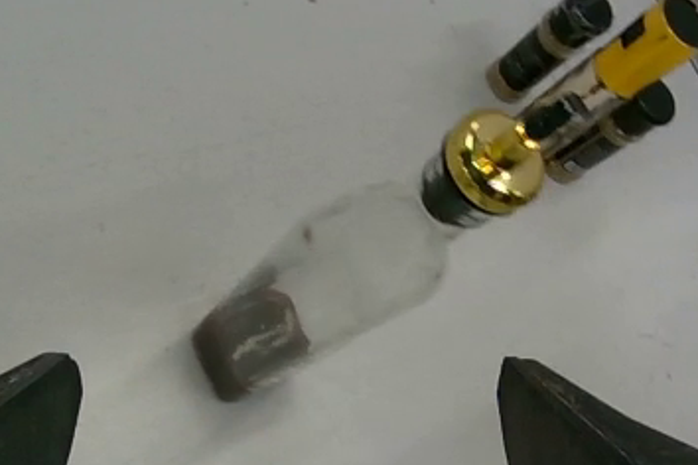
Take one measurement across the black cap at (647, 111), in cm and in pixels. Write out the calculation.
True span ≈ 4.4 cm
Edge pixels: (621, 129), (672, 95)
Span in pixels = √((672 − 621)² + (129 − 95)²) = 61 px
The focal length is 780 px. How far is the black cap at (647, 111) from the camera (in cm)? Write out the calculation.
Distance from the camera = focal length × true span / span in pixels = 780 × 4.4 / 61 = 56.3 cm
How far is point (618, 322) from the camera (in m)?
0.61
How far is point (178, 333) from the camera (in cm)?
46.7
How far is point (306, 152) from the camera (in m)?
0.54
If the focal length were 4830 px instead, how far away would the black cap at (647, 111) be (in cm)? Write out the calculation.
Distance from the camera = focal length × true span / span in pixels = 4830 × 4.4 / 61 = 348.4 cm
